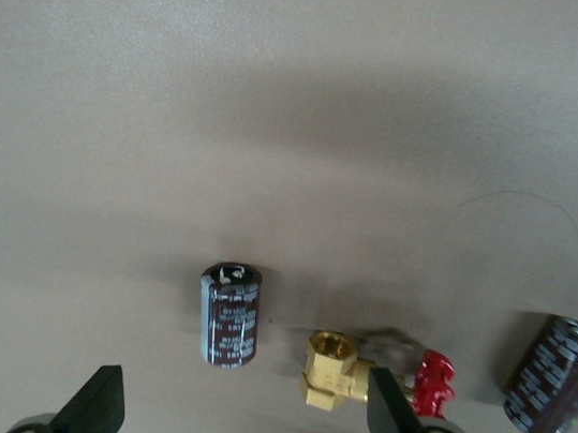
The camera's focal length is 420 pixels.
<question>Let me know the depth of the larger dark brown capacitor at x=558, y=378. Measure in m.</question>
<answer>0.213 m</answer>
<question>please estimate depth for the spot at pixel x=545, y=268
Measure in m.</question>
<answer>0.218 m</answer>
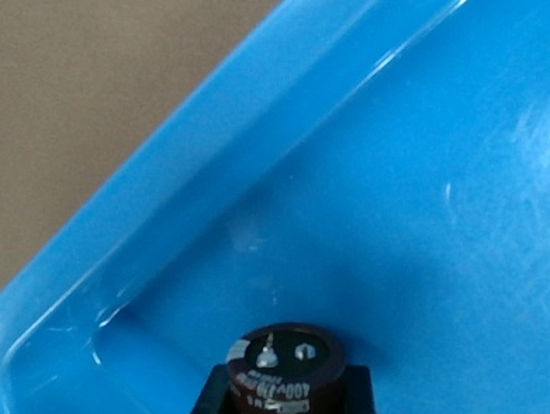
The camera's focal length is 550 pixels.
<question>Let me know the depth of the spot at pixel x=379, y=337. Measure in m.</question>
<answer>0.156 m</answer>
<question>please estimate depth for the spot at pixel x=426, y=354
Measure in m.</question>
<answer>0.154 m</answer>
